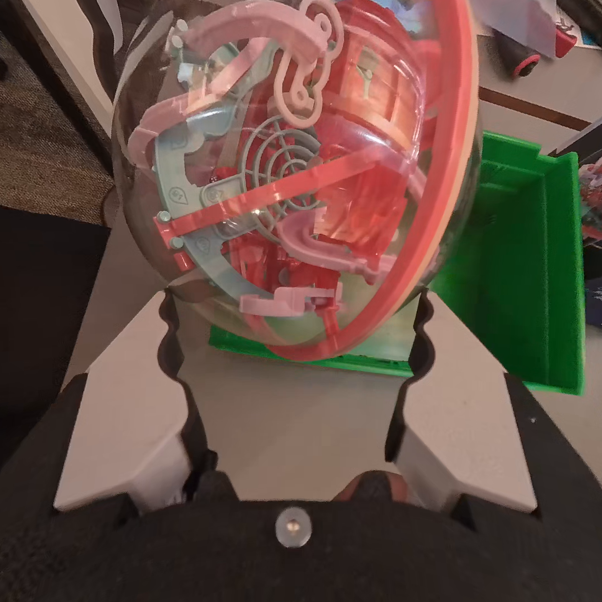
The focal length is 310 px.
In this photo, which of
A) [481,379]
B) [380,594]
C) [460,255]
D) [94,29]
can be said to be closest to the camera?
[380,594]

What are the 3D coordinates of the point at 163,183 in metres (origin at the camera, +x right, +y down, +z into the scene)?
(-0.046, -0.039, 0.104)

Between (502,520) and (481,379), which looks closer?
(502,520)

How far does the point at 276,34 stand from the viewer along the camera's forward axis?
3.68 inches

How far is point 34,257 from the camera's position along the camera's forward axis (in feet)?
1.025

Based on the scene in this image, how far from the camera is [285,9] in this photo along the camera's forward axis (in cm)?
9.2

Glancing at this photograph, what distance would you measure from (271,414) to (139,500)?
247 mm

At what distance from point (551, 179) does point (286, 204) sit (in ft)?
1.048

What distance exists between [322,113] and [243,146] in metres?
0.026

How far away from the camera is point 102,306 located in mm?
287

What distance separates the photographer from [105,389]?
7.7 cm

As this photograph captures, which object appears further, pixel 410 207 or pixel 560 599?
pixel 410 207

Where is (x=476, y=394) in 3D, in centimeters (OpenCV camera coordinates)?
(4.4, 2.4, 7.8)

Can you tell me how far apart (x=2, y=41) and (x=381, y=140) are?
1.519 m

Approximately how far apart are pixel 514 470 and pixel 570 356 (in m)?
0.259

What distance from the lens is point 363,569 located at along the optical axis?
4.3 cm

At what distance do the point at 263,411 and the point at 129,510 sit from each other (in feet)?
0.816

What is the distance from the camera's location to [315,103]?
0.310 feet

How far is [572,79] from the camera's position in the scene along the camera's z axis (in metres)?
0.437

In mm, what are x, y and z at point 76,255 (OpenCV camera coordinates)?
(-243, -48, 334)

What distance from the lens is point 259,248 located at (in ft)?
0.347

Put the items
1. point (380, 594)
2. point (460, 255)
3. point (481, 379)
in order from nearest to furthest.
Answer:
1. point (380, 594)
2. point (481, 379)
3. point (460, 255)
